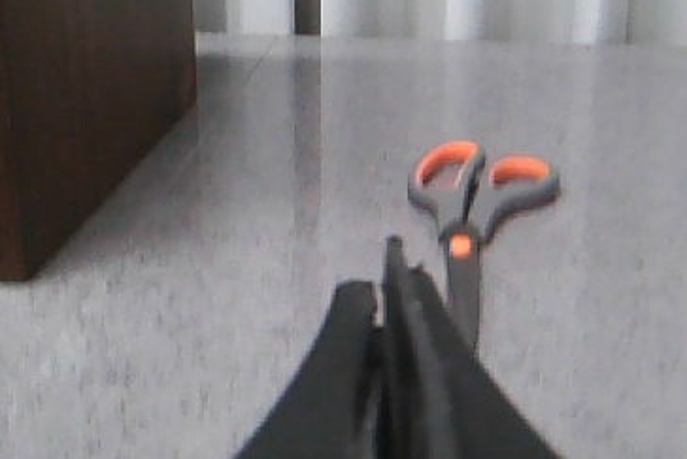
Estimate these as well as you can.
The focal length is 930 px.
Horizontal alignment with the scissors near (x=467, y=195) requires moving which way, left or right?
Right for the scissors near (x=467, y=195).
how far ahead along the gripper direction is the scissors near (x=467, y=195)
A rough figure will do.
Roughly 323 millimeters ahead of the tips.
